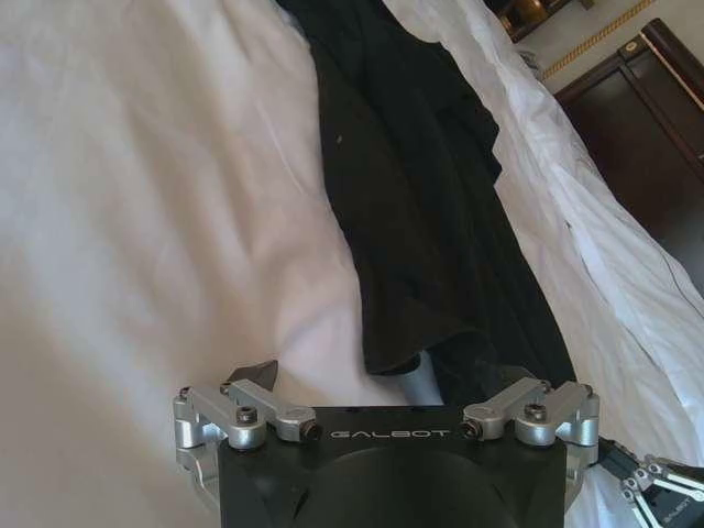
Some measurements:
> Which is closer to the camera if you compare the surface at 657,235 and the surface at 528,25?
the surface at 657,235
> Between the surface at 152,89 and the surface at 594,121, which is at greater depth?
the surface at 594,121
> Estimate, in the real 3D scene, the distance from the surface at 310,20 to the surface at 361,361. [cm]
around 31.8 cm
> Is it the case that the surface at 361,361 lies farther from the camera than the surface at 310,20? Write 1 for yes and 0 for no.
0
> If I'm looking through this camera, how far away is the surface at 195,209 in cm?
around 21.0 cm
